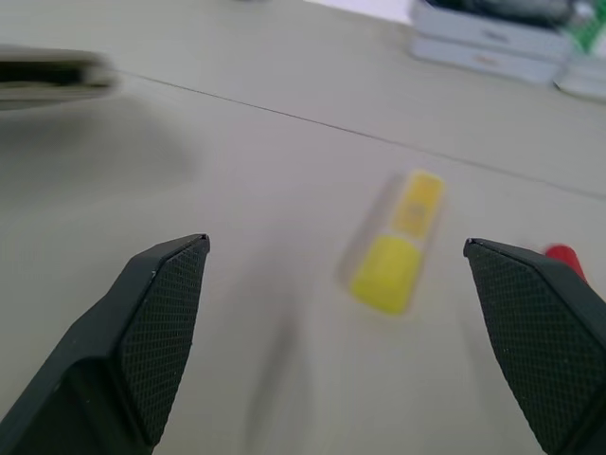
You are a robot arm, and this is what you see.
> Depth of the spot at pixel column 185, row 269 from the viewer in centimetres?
~8.4cm
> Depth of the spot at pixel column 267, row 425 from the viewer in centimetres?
~11.9cm
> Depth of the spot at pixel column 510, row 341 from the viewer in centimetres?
~8.0cm
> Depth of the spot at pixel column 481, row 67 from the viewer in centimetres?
~45.2cm
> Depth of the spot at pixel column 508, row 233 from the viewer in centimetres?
~21.1cm
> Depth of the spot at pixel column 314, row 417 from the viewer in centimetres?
~12.4cm
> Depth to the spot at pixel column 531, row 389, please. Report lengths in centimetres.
~7.2cm
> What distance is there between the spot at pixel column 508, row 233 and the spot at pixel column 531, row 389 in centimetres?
~16.0cm
